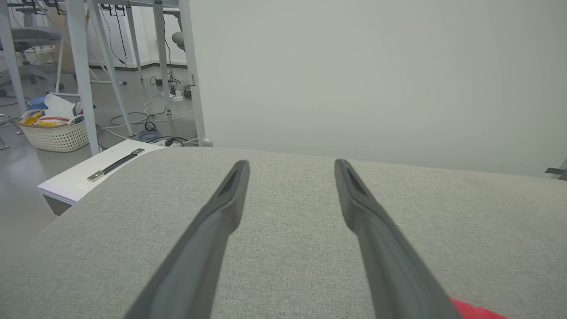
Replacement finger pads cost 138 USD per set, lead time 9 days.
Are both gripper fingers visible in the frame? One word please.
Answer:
Yes
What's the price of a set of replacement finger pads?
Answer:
138 USD per set
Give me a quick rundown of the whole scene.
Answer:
Two grey gripper fingers reach over a mostly empty surface covered in grey fabric, with a bit of something red at the bottom right edge. A plain pale panel stands behind it. On the left you can see a grey floor with a filled basket, metal legs and loose cables.
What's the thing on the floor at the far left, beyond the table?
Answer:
It's a light-coloured basket filled with assorted items.
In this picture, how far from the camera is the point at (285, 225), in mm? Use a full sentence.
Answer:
From the viewpoint of this photo, the point at (285, 225) is 289 mm away.
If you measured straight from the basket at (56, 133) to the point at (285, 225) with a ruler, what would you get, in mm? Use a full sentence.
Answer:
Going straight from the basket at (56, 133) to the point at (285, 225) covers 1327 mm.
